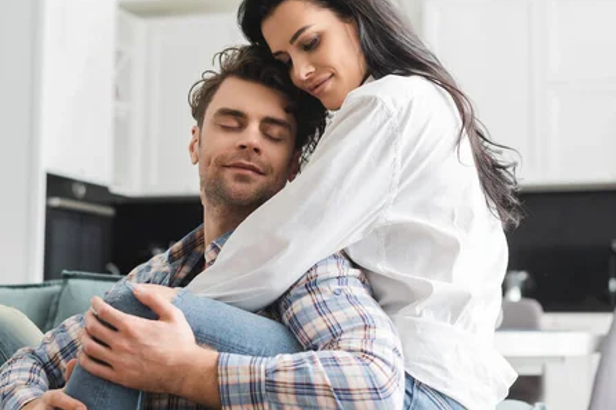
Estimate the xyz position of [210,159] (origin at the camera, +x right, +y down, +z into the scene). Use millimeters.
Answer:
(-167, -78, 1698)

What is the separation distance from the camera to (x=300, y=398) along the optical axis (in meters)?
1.14

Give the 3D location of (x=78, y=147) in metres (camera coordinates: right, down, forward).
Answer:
(-1.12, -0.28, 4.86)

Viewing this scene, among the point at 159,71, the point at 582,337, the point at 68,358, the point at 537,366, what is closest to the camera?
the point at 68,358

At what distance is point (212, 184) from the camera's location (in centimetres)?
168

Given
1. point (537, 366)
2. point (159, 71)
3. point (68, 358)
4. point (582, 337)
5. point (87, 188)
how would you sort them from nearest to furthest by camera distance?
point (68, 358), point (582, 337), point (537, 366), point (87, 188), point (159, 71)

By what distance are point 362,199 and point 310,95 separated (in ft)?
1.75

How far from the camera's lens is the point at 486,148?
159cm

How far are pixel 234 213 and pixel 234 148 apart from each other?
110 millimetres

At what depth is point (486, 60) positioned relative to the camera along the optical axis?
527 centimetres

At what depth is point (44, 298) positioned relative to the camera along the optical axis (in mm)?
2216

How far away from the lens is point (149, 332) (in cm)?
116

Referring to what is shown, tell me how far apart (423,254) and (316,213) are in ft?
0.53

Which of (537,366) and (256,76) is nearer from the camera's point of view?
(256,76)

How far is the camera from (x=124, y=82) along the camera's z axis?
5.98 m

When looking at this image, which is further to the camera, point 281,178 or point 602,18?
point 602,18

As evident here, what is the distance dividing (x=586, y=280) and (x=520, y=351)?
288cm

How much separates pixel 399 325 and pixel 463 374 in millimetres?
110

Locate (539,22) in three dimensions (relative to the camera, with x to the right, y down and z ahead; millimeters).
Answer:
(1230, -970, 5196)

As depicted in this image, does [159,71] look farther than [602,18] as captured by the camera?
Yes

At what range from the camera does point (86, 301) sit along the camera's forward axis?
2149 millimetres

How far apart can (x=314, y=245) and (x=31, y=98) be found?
143 inches

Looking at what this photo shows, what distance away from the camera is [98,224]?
504 cm
